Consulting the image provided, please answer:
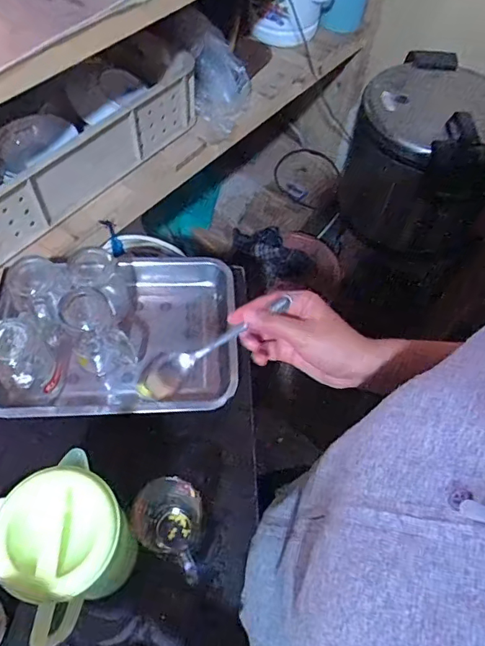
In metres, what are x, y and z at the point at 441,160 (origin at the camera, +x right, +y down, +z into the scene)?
(0.453, -0.371, 1.128)

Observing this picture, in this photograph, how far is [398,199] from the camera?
1.243 m

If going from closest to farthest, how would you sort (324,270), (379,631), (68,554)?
1. (379,631)
2. (68,554)
3. (324,270)

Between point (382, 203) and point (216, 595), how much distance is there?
1007 millimetres

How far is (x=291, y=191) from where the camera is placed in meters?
1.734

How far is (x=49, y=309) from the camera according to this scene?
2.222ft

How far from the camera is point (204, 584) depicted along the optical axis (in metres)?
0.600

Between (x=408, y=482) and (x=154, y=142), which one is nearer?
(x=408, y=482)

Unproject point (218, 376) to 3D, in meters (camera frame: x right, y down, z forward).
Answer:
(-0.035, 0.076, 0.713)

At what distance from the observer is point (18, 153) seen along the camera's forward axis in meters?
0.908

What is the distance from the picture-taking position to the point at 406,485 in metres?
0.277

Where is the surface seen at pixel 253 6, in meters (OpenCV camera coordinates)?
(0.027, -0.752, 1.158)

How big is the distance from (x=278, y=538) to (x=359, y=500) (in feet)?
0.572

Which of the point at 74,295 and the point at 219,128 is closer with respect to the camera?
the point at 74,295

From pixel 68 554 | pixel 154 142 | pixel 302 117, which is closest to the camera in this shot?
pixel 68 554

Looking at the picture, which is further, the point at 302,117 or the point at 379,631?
the point at 302,117

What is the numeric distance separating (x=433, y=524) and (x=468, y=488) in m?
0.025

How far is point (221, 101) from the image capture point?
3.548 ft

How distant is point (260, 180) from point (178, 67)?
36.87 inches

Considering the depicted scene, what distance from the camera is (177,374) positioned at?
0.417 m

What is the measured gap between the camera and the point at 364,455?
32.3 centimetres

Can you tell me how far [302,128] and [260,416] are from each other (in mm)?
1323

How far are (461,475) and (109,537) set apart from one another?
31.3 centimetres
